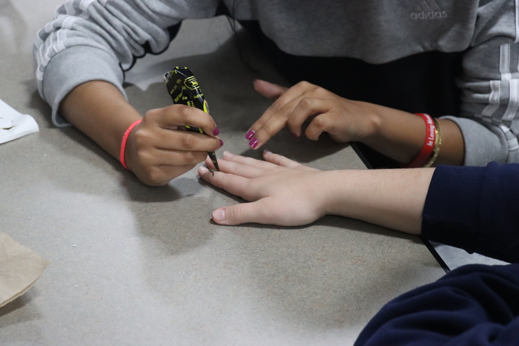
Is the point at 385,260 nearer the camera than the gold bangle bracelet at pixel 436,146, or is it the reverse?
That's the point at 385,260.

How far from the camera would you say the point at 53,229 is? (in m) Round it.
About 0.78 m.

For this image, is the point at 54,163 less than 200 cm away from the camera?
Yes.

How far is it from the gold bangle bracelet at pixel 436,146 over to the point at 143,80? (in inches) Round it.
That's roughly 18 in.

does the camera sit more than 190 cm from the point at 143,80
No.

